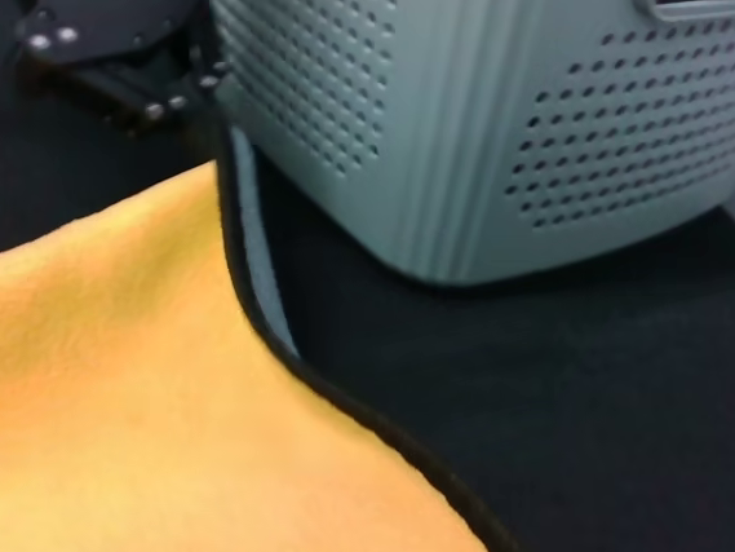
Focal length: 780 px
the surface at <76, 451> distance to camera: 25.6 cm
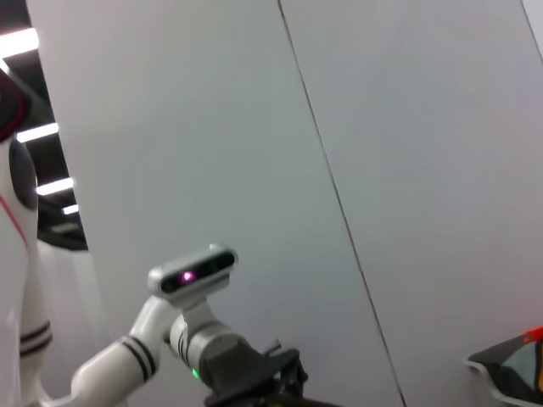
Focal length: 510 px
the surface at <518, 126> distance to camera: 85.8 cm
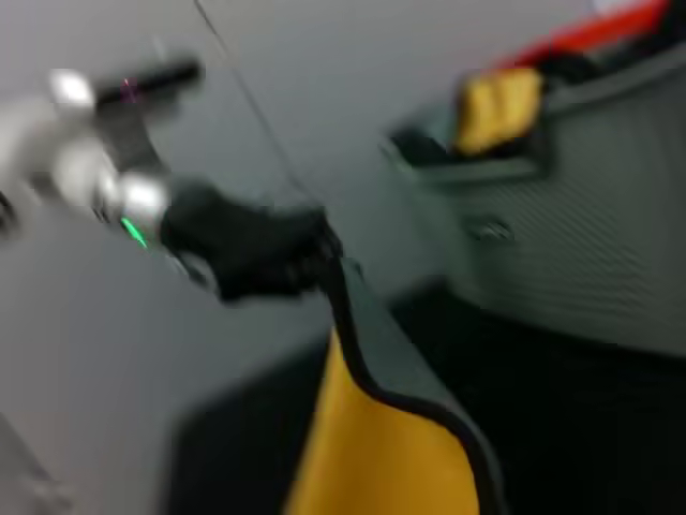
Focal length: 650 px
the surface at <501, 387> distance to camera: 51.2 cm
